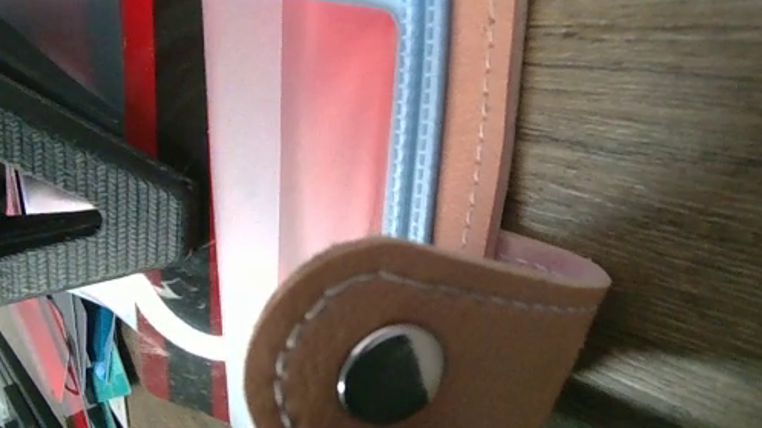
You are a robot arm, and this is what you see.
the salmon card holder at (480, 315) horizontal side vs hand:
Right
